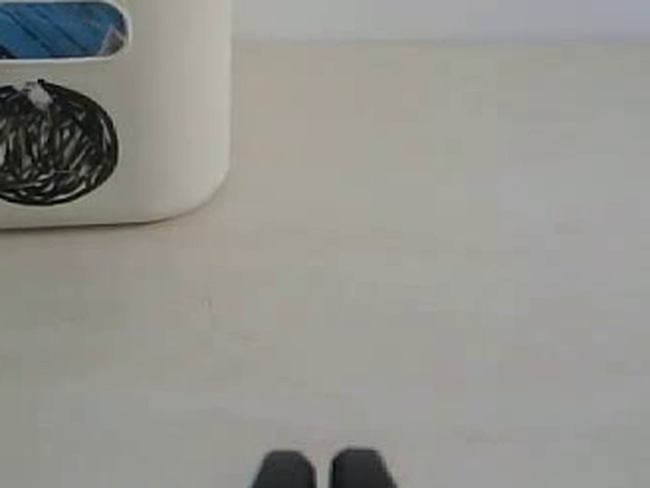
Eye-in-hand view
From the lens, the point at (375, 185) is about 51.5 cm away.
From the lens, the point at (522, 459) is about 35.5 cm away.
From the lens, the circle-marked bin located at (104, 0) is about 39.9 cm away.
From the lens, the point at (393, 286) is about 44.2 cm away.
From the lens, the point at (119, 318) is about 42.1 cm away.
